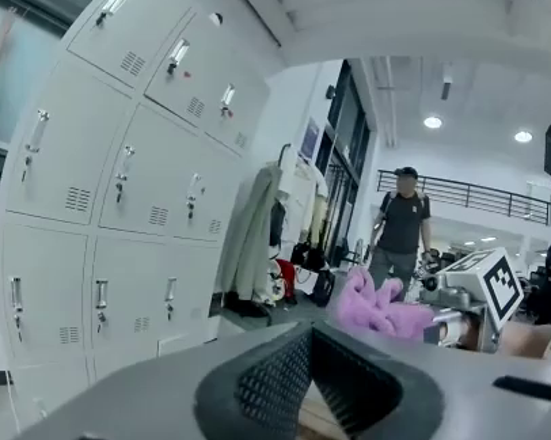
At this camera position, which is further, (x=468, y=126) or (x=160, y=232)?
(x=468, y=126)

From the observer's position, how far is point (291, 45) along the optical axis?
5.045 feet

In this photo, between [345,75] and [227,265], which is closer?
[227,265]

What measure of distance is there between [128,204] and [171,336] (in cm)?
64.2

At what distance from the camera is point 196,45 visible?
66.9cm

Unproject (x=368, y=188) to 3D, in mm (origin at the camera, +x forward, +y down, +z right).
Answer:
(5367, -922, 2606)

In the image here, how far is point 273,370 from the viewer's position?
0.236ft

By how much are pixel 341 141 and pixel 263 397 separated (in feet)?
14.27

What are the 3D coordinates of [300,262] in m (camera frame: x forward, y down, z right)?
(2.512, 0.536, 0.306)

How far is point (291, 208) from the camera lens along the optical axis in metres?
1.75

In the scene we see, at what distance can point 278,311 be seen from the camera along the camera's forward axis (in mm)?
1928

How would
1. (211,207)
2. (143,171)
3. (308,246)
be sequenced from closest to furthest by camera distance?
(143,171), (211,207), (308,246)

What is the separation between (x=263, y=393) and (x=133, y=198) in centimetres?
78.9

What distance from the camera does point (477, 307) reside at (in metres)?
0.13

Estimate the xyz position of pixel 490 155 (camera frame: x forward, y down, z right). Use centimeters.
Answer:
(402.3, -203.9, 637.6)

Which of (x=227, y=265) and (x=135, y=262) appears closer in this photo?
(x=135, y=262)

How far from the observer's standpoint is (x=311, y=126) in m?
2.35

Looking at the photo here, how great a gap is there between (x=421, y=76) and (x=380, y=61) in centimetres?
103.7

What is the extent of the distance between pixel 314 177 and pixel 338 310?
5.806 ft

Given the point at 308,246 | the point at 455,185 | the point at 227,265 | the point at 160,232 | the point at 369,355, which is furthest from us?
the point at 455,185

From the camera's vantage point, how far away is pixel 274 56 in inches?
63.50

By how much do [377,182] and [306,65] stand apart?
4.92m

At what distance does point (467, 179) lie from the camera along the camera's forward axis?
176.16 inches
